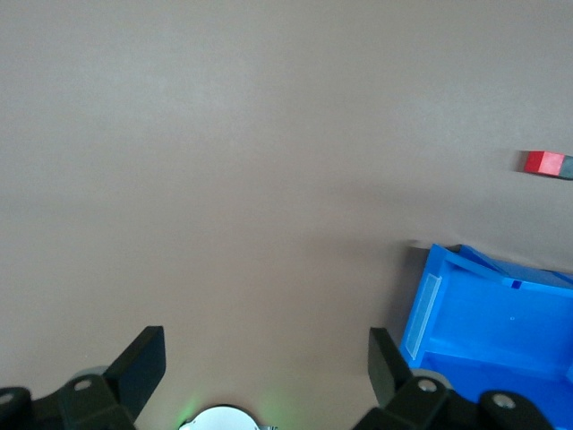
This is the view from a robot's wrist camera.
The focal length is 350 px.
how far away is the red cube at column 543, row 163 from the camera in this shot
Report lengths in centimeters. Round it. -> 56 cm
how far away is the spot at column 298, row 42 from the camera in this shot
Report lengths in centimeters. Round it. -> 55 cm
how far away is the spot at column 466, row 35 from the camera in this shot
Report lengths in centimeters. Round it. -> 55 cm
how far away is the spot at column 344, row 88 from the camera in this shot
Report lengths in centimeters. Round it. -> 57 cm
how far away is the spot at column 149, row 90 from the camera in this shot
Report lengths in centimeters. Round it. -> 57 cm
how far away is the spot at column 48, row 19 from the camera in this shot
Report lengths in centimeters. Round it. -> 55 cm
